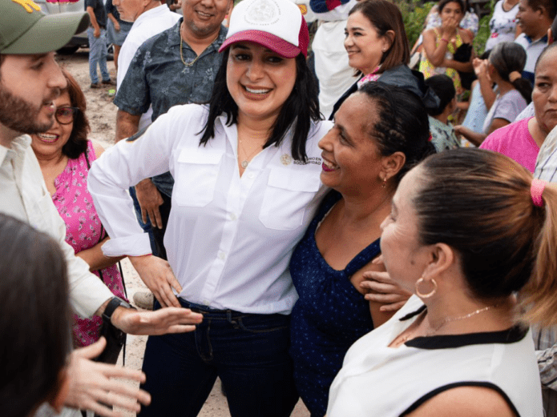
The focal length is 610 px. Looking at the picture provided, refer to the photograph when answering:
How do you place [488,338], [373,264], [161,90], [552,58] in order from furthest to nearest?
[161,90], [552,58], [373,264], [488,338]

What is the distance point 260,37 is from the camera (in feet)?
7.11

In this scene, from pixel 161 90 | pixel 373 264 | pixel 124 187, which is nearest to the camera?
pixel 373 264

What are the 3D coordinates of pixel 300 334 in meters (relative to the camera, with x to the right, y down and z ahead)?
(0.08, 0.45, 2.18)

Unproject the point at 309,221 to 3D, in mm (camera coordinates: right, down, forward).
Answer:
(114, 47, 2281)

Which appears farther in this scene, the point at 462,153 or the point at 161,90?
the point at 161,90

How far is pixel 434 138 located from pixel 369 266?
1473 millimetres

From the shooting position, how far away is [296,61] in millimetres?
2318

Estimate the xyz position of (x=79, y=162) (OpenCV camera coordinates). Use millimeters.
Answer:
(-898, -210, 2715)

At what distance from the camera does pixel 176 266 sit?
2.34 meters

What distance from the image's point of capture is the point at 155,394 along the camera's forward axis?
7.64 ft

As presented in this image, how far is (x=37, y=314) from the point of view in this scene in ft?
2.91

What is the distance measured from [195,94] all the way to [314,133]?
148cm

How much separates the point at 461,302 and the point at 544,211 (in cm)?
30

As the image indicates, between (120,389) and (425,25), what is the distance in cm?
891

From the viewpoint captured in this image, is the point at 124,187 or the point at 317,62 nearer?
the point at 124,187

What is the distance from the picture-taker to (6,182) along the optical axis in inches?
69.6

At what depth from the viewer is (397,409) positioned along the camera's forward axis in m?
1.48

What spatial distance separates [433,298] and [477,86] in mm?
4030

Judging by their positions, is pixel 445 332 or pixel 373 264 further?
pixel 373 264

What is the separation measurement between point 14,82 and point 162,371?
1203 mm

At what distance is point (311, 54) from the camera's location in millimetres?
6625

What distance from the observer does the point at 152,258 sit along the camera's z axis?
2.38 meters
